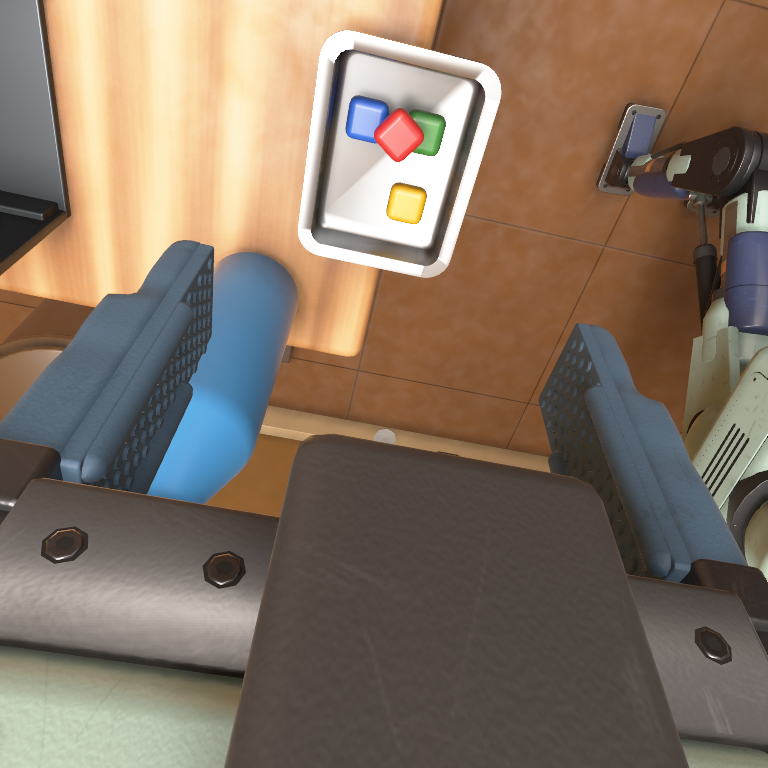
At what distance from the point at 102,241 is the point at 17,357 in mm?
565

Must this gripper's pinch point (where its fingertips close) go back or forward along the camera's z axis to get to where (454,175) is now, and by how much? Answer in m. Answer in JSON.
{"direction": "forward", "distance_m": 0.215}

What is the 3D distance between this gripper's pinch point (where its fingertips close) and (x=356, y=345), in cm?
31.1

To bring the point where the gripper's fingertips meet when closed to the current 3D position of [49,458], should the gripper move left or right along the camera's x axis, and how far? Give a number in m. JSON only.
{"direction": "left", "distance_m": 0.050}

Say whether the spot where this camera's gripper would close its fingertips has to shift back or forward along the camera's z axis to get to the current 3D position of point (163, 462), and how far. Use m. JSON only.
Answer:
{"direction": "forward", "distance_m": 0.115}

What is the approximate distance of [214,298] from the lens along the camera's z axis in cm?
36.3

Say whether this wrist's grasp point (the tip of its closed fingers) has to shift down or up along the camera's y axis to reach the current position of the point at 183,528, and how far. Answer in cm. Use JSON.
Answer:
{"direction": "down", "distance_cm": 3.2}

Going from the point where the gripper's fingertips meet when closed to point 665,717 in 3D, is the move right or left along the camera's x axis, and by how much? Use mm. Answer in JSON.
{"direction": "right", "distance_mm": 19}

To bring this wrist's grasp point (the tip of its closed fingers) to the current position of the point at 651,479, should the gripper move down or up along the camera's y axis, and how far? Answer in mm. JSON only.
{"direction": "down", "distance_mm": 33}

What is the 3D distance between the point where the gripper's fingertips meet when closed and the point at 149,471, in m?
0.072

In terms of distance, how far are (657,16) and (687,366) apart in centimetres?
77.6

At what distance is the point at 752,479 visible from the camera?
1.673 ft

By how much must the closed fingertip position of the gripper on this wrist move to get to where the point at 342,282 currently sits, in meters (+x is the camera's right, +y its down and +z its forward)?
(-0.032, -0.060, 0.273)

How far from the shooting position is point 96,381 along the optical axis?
0.098m

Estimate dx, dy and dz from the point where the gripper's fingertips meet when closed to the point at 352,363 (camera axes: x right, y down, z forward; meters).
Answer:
(-0.080, -0.036, 1.291)

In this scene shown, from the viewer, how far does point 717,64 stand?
1012 mm

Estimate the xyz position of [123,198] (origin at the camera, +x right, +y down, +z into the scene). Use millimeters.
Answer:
(-178, -127, 397)

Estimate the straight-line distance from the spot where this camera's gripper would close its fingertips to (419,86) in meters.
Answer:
0.247

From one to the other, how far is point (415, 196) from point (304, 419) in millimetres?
1202

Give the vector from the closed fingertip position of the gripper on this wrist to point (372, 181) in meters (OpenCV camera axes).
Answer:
(-0.009, -0.118, 0.222)
